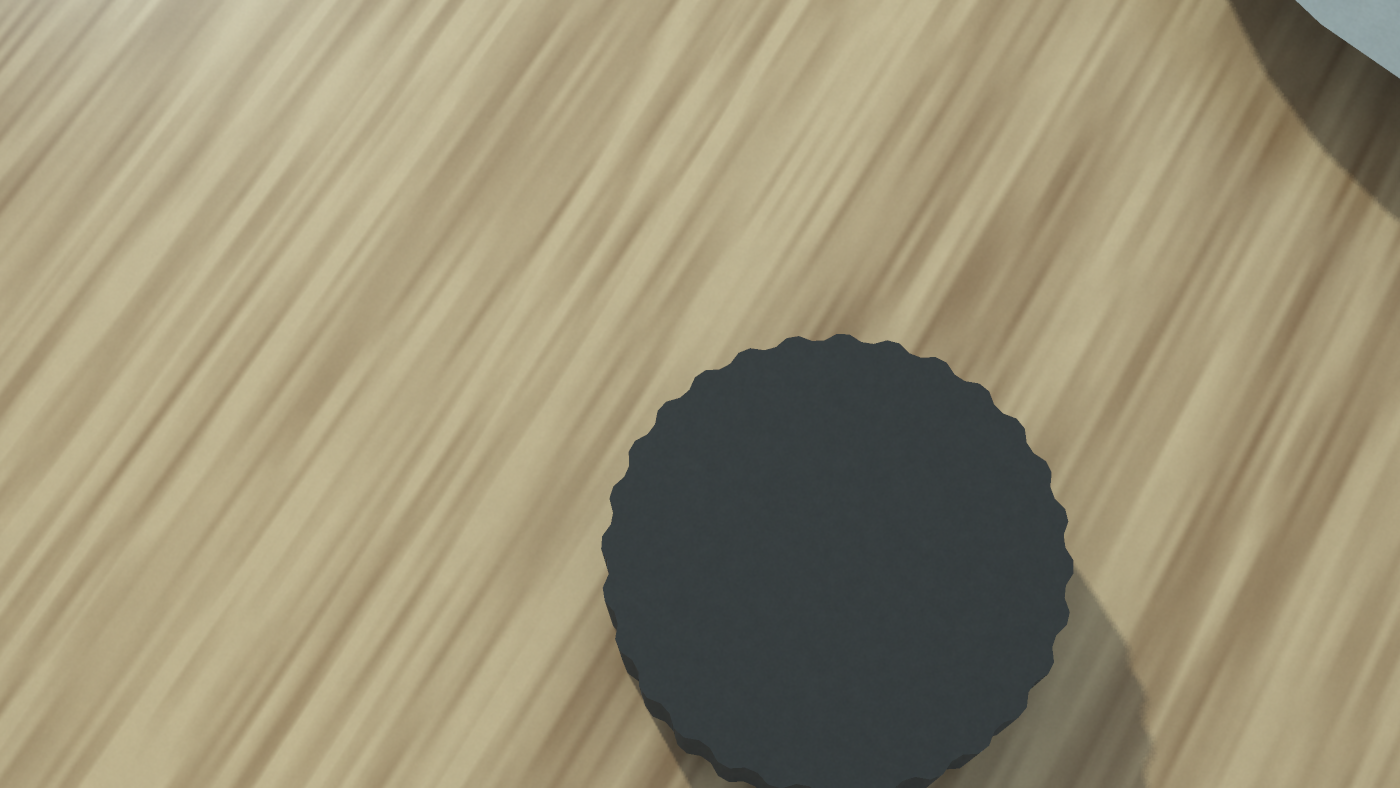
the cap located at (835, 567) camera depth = 20.1 cm
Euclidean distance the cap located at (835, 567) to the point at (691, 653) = 2.0 cm
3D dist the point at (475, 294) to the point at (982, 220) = 7.2 cm
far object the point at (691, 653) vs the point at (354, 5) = the point at (354, 5)
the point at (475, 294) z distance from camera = 23.1 cm
